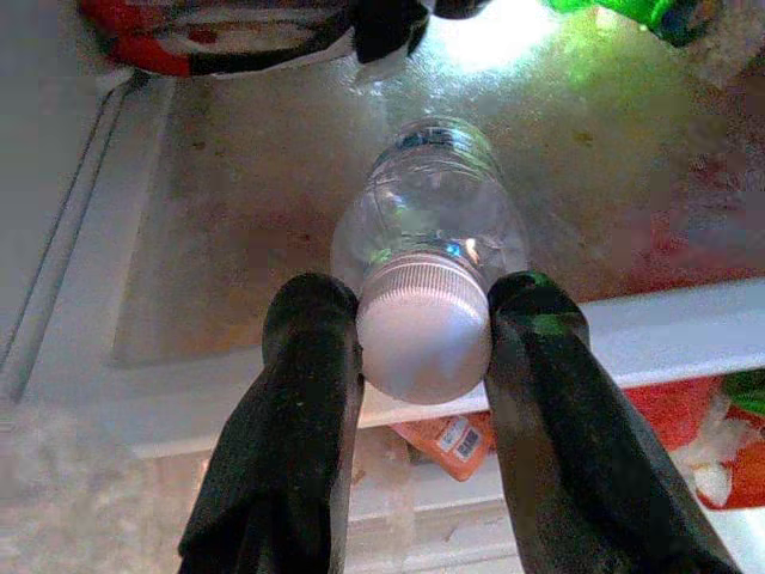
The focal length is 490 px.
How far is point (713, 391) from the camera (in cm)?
31.6
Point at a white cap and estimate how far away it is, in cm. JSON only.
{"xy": [423, 329], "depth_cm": 8.9}
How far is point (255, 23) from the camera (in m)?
0.306
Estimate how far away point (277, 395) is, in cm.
6.5
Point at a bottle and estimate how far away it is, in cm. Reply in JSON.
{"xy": [432, 232], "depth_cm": 11.9}
